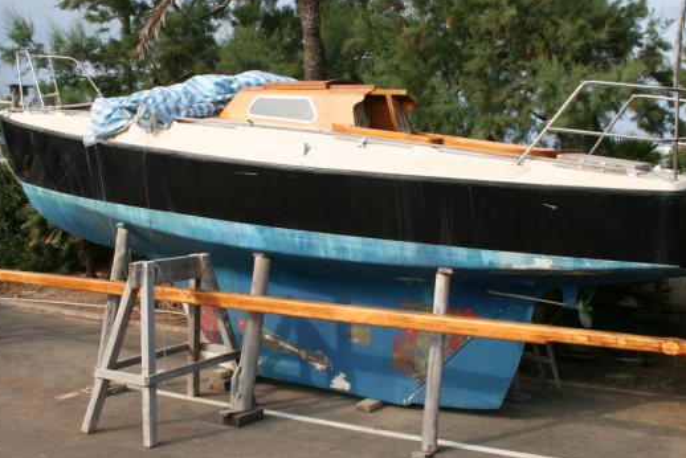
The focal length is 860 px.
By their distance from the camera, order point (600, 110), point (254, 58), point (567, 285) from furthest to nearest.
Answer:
point (254, 58), point (600, 110), point (567, 285)

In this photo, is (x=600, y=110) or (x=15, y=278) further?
(x=600, y=110)

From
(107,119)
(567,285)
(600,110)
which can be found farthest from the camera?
(600,110)

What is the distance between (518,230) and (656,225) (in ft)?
3.16

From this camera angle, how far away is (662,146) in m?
13.1

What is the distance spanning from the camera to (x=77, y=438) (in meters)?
6.51

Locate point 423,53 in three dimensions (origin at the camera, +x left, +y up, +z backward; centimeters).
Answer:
(-122, 267, -1304)

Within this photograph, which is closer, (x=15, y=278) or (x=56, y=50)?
(x=15, y=278)

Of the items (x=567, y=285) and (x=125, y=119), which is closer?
(x=567, y=285)

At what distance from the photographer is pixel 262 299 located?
633 centimetres

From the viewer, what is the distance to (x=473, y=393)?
7.16m

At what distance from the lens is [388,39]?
1351 centimetres

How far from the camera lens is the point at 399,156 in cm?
679

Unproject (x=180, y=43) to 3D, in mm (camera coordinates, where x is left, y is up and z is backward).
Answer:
(2947, 3379, -15487)

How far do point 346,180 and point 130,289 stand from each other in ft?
6.25

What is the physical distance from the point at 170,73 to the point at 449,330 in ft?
37.0

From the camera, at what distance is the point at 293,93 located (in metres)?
7.95

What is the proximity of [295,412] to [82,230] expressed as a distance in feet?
12.1

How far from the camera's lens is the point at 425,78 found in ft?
42.9

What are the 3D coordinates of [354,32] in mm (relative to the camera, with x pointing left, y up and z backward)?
(-187, 3265, -14194)

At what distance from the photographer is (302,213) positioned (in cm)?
724

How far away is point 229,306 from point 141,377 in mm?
836

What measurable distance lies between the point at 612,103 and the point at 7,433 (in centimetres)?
857
